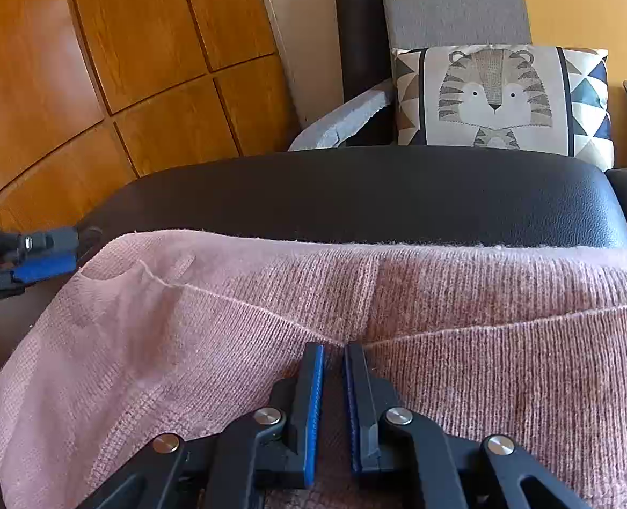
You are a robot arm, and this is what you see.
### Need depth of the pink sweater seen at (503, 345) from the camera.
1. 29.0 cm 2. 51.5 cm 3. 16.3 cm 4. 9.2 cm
4

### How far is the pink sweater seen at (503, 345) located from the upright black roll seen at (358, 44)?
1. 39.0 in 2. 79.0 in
1

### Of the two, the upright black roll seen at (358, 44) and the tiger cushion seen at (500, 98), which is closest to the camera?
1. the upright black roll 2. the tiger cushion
2

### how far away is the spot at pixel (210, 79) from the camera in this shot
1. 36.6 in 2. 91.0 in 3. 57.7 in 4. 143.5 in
1

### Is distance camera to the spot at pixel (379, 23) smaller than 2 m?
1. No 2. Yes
2

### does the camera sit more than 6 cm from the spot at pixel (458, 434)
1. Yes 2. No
1

